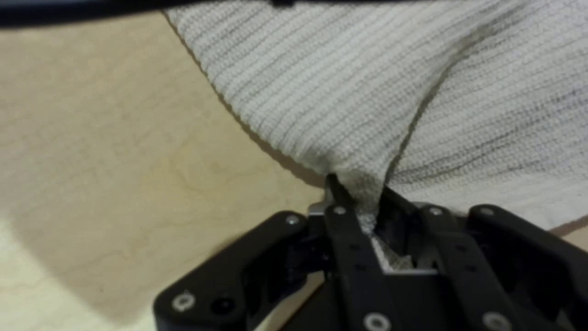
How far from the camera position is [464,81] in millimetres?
156

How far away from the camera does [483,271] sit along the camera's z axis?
0.087m

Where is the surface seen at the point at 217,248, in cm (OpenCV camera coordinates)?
(-4.3, 4.5, 18.4)

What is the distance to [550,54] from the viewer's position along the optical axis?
0.493 ft

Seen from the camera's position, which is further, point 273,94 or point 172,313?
point 273,94

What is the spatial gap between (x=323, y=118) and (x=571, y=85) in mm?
113

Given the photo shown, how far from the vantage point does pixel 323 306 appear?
0.085 meters

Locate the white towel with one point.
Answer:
(285,92)

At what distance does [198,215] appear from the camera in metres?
0.183

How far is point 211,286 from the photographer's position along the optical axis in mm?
89

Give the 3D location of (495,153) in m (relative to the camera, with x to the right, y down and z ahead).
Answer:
(0.094, -0.006, 0.158)

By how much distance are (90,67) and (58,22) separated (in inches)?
1.12

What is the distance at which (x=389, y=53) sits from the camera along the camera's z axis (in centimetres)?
14.7

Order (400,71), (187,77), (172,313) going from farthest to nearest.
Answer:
1. (187,77)
2. (400,71)
3. (172,313)

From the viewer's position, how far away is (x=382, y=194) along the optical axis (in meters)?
0.148

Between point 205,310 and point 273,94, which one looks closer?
point 205,310

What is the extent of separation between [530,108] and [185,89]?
0.549ft

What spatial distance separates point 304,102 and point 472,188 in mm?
90
